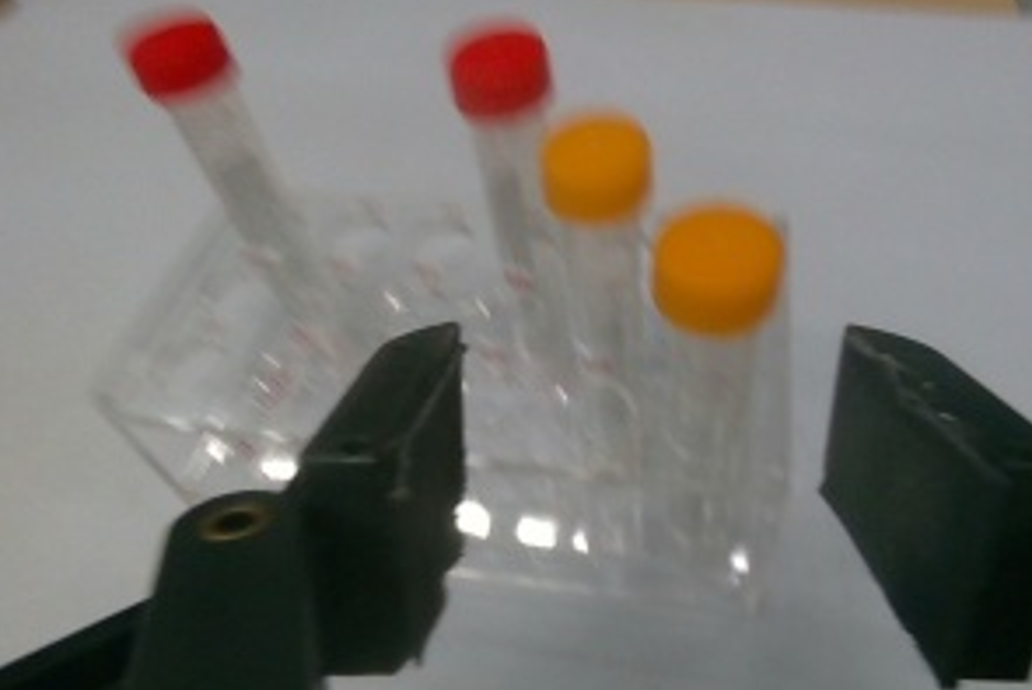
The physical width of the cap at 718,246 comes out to 2 cm.
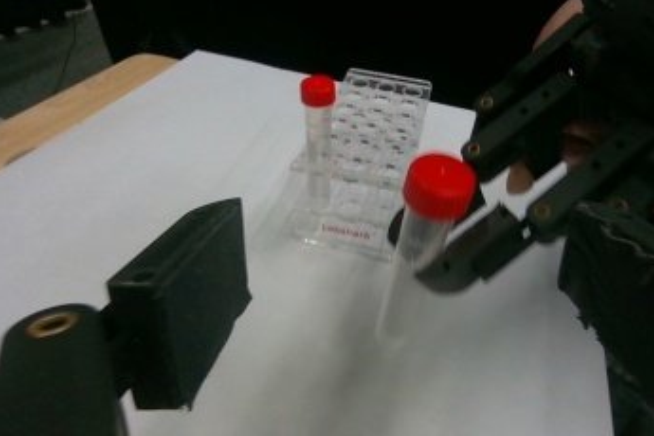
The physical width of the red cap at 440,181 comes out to 2 cm.
